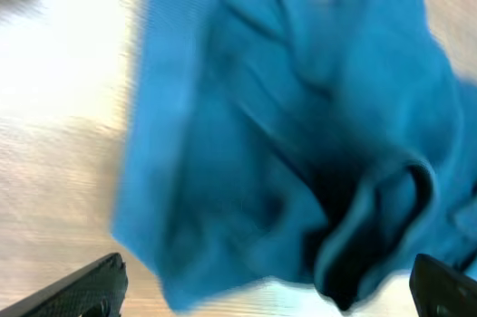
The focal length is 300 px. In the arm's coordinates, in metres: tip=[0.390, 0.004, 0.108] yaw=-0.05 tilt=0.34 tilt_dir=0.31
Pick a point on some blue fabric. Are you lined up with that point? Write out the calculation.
Blue fabric: pixel (327, 161)
Going straight down, the gripper lands at: (215, 160)
Offset right in the image ≈ 0.072 m
Offset up in the image ≈ 0.000 m
Image right, in the arm's axes = (cos(yaw), sin(yaw)) = (cos(-0.05), sin(-0.05)) = (0.999, -0.050)
Image up, in the arm's axes = (-sin(yaw), cos(yaw)) = (0.050, 0.999)
Move = offset right · image right + offset up · image up = 0.072 · (0.999, -0.050) + 0.000 · (0.050, 0.999) = (0.072, -0.004) m
New position = tip + move = (0.390, 0.004) + (0.072, -0.004) = (0.462, 0.000) m
Length of the move = √(0.072² + (-0.004)²) = 0.072 m
Lined up (within 0.02 m)? 0.072 ≥ 0.02, so no
